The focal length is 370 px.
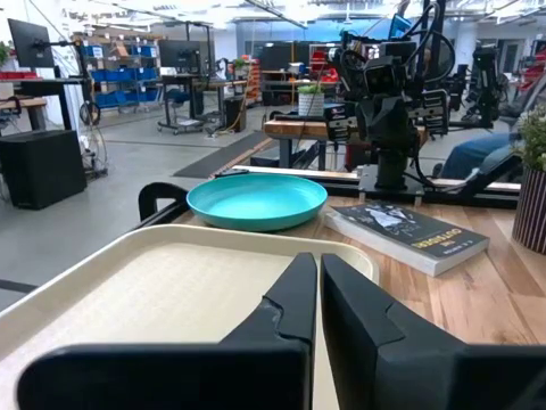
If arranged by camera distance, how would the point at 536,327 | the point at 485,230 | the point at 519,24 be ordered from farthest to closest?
the point at 519,24
the point at 485,230
the point at 536,327

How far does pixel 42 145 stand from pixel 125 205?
0.771 metres

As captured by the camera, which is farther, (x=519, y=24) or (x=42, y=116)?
(x=519, y=24)

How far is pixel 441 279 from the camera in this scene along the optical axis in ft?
1.478

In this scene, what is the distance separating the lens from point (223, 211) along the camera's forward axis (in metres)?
0.669

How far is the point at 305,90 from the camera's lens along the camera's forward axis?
189.1 centimetres

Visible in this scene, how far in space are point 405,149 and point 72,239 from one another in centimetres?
243.4

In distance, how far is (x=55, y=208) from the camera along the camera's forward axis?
3.041 metres

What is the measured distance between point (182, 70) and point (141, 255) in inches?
216.41

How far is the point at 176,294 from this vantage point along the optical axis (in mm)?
436

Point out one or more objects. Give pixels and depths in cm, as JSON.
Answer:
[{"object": "plate", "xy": [257, 202], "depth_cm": 70.4}, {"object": "tray", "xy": [98, 313], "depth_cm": 40.4}, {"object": "book", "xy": [410, 231], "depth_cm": 54.2}]

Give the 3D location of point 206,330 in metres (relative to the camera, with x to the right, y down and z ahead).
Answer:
(-0.067, 0.127, 0.373)

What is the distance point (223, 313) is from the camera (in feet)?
1.309

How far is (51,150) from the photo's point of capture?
3046mm

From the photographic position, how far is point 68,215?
9.546 feet

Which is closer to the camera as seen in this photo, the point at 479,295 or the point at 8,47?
the point at 479,295

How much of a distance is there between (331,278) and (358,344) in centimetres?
2.1

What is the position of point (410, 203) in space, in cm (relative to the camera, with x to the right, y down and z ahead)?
(26.7, -0.3, 70.1)
